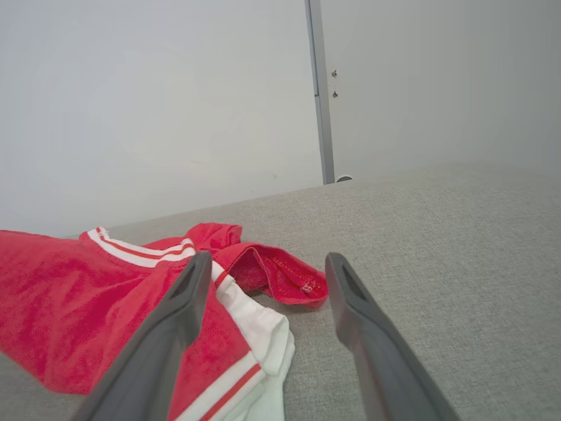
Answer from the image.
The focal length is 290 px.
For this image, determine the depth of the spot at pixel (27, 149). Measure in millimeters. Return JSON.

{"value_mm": 505}

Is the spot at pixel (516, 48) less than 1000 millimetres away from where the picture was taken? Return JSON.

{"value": true}

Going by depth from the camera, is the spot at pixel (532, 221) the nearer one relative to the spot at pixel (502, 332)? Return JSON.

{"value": false}

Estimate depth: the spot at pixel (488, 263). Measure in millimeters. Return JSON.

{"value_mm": 236}

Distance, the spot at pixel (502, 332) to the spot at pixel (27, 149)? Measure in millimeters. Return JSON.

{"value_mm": 721}

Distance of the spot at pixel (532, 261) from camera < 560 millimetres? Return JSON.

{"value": true}

